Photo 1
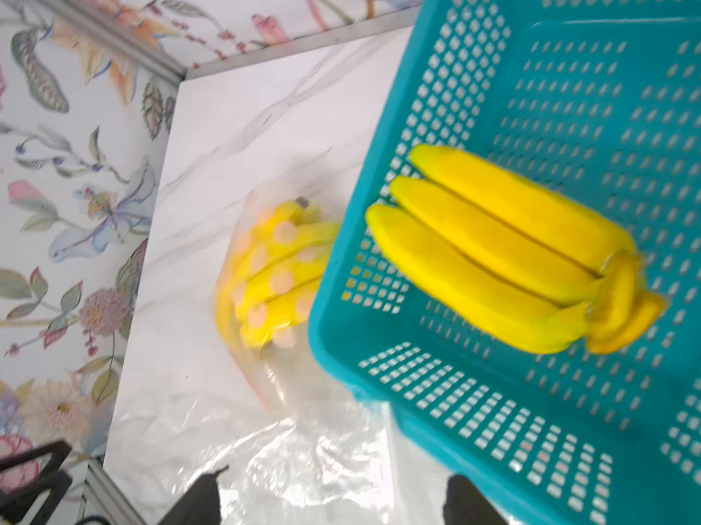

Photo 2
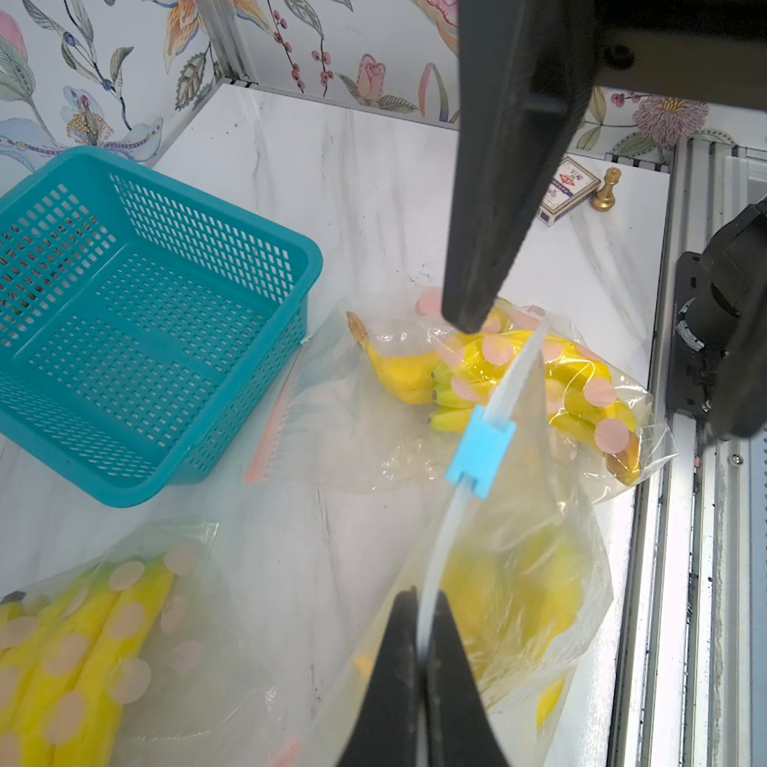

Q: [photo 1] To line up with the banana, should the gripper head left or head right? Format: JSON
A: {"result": "right"}
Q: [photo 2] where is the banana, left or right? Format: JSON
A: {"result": "left"}
